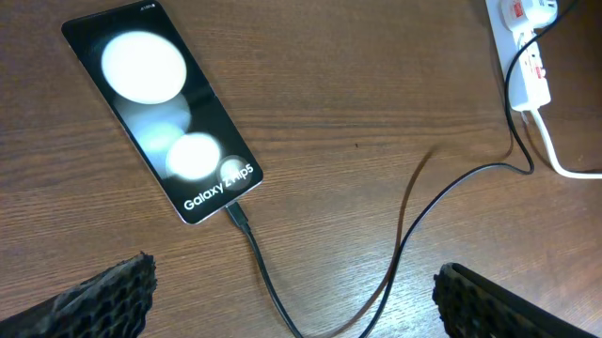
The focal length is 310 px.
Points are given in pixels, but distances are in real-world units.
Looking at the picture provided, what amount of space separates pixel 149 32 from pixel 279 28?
0.114 m

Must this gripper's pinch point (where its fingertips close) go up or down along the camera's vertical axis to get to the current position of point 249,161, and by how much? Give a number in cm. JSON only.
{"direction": "up", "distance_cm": 4.1}

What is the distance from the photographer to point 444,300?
9.6 cm

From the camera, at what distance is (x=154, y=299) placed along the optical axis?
8.28 inches

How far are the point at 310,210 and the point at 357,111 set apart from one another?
4.47 inches

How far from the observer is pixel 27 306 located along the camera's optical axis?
18.2 centimetres

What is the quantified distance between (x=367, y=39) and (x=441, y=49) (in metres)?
0.115

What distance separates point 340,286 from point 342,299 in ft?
0.036

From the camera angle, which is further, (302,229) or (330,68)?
(330,68)

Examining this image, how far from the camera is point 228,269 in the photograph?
23.3cm

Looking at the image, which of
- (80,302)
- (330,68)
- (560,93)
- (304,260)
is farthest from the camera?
(560,93)

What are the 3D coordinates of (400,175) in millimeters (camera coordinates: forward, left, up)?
(319, -103, -6)

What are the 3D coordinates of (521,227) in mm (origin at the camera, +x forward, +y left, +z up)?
(393, -285, -75)

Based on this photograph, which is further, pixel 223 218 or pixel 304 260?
pixel 304 260

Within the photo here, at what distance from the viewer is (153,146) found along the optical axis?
0.717 ft

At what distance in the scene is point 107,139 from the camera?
0.699 ft

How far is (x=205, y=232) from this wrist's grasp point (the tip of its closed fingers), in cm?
15.4

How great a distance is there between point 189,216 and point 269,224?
6.4cm

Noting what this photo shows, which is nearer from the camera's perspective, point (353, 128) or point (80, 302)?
point (80, 302)

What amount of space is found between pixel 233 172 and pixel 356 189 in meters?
0.120

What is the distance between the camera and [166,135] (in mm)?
223

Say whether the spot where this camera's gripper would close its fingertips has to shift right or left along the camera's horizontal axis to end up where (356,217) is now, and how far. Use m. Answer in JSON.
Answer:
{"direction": "right", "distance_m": 0.053}

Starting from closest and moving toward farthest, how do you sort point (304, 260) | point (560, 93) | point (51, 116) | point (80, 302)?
point (80, 302) < point (51, 116) < point (304, 260) < point (560, 93)

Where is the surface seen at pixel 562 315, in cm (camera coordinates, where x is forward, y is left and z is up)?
(40.1, -34.5, -19.4)

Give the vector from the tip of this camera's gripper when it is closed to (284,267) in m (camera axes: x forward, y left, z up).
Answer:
(0.157, 0.013, -0.047)

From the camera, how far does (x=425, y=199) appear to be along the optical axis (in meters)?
0.328

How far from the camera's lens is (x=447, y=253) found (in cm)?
33.1
